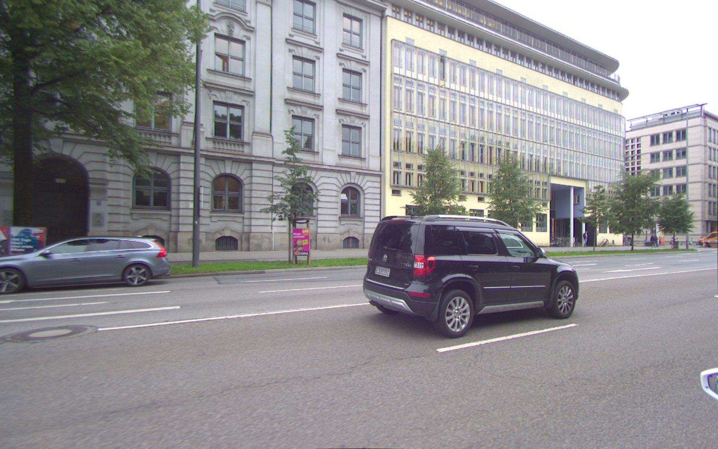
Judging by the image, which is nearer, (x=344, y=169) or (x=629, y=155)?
(x=344, y=169)

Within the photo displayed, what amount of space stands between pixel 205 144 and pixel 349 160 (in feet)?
34.3

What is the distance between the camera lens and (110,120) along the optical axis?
1225 centimetres

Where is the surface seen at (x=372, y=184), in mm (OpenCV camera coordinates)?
(846, -3266, 29367)

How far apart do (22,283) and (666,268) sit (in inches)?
841

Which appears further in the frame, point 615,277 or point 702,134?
point 702,134

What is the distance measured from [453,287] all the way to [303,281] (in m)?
6.23

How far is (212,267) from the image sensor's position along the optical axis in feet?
46.4

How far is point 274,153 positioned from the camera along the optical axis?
25.4 m

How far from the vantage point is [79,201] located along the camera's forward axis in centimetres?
2033

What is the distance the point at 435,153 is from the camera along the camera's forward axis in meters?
21.7

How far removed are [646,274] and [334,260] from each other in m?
11.1

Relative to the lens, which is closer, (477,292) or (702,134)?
(477,292)

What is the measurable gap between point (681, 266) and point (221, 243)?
2376cm

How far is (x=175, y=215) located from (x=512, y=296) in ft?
69.9

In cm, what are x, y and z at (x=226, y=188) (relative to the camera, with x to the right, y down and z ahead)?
(-1034, -289, 2819)

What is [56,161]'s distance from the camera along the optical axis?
80.0ft

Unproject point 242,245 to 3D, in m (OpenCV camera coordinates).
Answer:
(-7.83, 1.12, 24.12)

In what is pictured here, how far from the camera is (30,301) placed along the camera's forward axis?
7155mm

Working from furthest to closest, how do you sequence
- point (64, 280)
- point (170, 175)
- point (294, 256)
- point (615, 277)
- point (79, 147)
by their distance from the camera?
1. point (170, 175)
2. point (79, 147)
3. point (294, 256)
4. point (615, 277)
5. point (64, 280)

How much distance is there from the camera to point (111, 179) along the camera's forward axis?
66.6 feet

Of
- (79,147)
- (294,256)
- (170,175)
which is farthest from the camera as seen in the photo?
(170,175)

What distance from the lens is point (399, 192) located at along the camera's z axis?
30706 mm
